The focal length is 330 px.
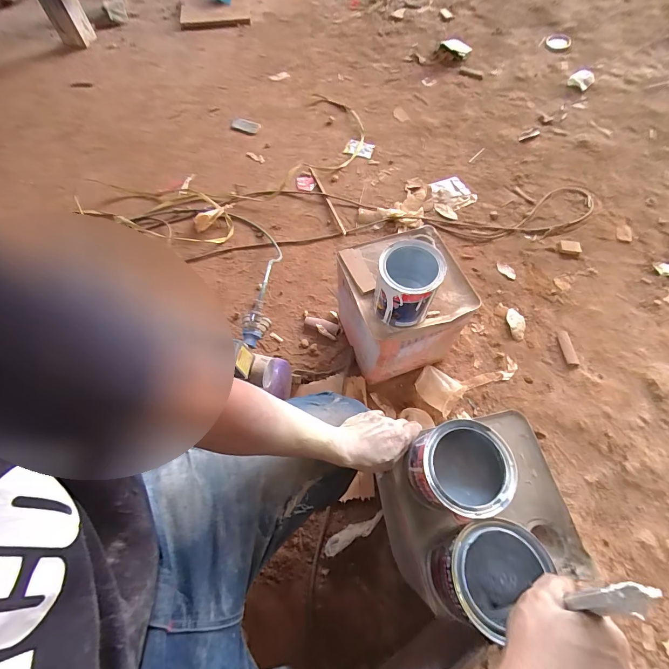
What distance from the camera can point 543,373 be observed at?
0.84 metres

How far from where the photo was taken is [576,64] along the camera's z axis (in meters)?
1.56

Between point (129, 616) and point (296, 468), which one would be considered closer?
point (129, 616)

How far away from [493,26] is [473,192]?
1.35 metres

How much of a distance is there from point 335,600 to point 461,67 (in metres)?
2.03

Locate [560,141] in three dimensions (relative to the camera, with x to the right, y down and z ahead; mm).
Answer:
(894, -766, 1308)

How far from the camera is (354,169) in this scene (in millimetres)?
1240

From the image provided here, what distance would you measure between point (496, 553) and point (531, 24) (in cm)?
256.2

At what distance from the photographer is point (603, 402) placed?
78.1 centimetres

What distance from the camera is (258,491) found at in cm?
45.6

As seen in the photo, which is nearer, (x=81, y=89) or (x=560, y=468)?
(x=560, y=468)

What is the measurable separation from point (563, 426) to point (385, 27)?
2018 millimetres

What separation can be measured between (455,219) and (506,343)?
1.541 feet

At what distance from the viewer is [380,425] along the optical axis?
503 millimetres

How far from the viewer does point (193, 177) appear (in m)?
1.27

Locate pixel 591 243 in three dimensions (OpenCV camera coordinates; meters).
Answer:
(0.823, -0.293, 1.058)

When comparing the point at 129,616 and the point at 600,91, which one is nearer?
the point at 129,616

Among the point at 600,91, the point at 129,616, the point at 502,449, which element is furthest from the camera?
the point at 600,91

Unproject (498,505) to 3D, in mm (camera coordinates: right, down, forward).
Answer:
(189, 197, 382)

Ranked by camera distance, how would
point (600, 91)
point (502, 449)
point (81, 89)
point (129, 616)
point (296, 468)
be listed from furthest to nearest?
point (81, 89) > point (600, 91) > point (296, 468) > point (502, 449) > point (129, 616)

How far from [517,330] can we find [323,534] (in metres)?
0.71

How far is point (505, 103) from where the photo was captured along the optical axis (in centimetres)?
162.3

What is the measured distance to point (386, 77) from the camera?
1.64 metres
